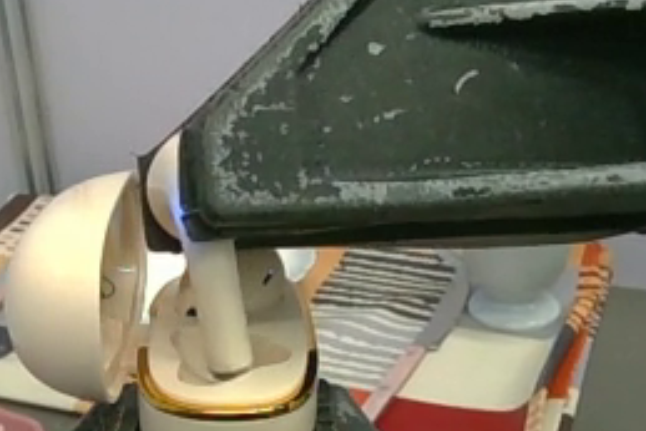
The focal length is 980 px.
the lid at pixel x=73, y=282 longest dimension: 2.7 centimeters
